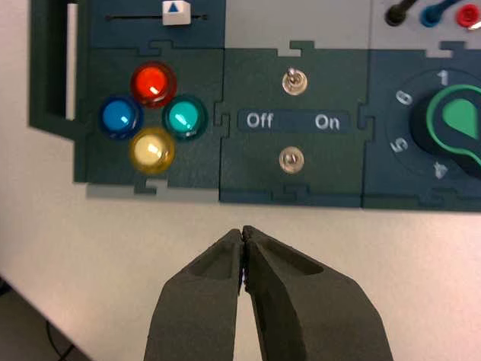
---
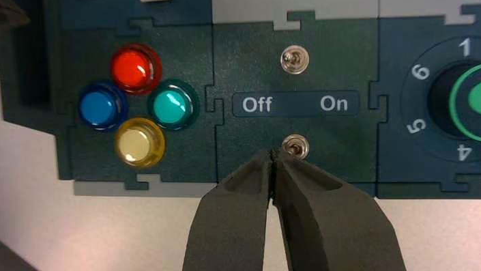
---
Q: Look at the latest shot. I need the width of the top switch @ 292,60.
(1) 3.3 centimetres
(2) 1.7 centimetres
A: 2
